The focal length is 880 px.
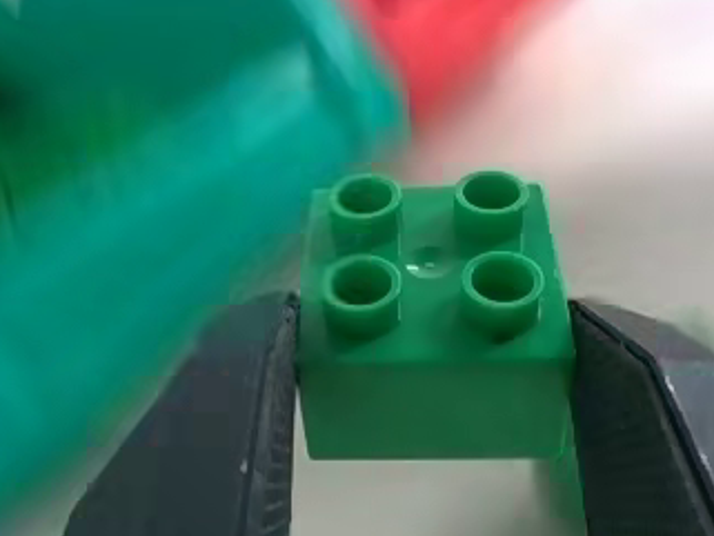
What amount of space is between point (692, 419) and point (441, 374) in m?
0.035

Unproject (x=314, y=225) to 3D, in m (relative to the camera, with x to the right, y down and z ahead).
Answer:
(-0.006, -0.006, 0.122)

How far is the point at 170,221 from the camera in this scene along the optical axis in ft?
0.502

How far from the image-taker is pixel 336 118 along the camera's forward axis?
0.637 ft

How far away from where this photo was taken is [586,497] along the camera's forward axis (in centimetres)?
9.5

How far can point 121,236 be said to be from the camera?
14.5cm

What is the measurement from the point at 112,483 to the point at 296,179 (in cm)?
11.9

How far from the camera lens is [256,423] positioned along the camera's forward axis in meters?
0.072

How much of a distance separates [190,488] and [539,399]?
50 mm

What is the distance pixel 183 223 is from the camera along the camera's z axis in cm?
15.5

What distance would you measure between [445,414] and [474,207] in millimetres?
28

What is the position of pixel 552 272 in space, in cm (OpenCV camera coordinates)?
(2.4, 0.1, 10.7)

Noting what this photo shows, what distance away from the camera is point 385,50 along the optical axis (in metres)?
0.207

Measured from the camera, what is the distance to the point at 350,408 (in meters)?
0.106

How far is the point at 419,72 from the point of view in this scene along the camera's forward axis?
0.702 ft

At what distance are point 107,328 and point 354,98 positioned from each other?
0.085 m

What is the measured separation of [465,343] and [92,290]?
0.066m

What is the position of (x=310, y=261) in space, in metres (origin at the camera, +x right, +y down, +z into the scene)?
(-0.006, -0.001, 0.116)
